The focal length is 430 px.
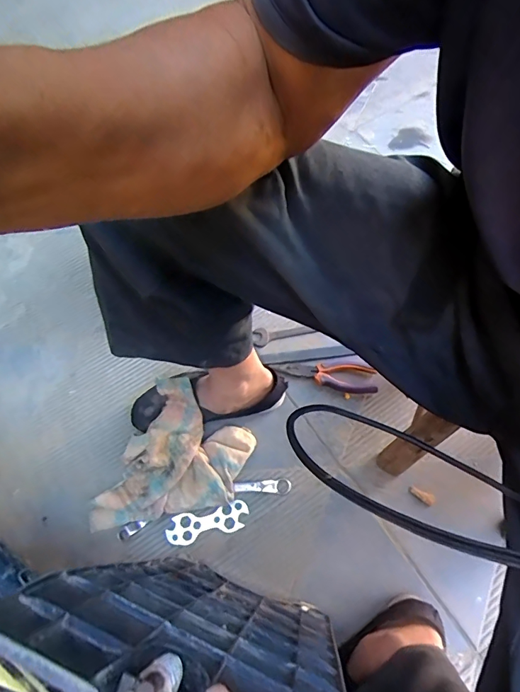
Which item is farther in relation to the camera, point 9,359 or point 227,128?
point 9,359

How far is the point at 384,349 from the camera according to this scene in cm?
38.5

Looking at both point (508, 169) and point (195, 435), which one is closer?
point (508, 169)

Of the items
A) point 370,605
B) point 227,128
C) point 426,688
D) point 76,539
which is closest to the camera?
point 227,128

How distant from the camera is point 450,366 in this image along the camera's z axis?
15.11 inches

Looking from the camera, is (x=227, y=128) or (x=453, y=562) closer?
(x=227, y=128)

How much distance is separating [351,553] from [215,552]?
0.204 m

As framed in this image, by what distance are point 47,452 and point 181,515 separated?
10.27 inches

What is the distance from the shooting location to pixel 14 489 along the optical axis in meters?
0.692

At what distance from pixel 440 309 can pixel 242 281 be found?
0.549 feet

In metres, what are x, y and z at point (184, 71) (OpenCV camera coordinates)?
(-0.034, -0.124, 0.192)

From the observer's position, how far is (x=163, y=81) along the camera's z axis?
0.182 meters

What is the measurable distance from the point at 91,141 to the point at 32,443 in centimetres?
70.5

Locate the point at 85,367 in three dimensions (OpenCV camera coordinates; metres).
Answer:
(-0.322, 0.040, 0.787)

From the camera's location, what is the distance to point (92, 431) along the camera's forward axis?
0.745 meters

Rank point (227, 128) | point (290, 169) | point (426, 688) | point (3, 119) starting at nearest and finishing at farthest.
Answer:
1. point (3, 119)
2. point (227, 128)
3. point (290, 169)
4. point (426, 688)

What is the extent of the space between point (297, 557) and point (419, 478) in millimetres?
222

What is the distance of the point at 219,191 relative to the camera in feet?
0.801

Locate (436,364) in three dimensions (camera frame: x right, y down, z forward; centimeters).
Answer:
(16.0, 1.7, 38.7)

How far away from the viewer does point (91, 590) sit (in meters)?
0.319

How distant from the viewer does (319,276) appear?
0.339 metres

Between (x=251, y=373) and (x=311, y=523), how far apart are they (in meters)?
0.251

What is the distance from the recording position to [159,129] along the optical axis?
0.609 ft
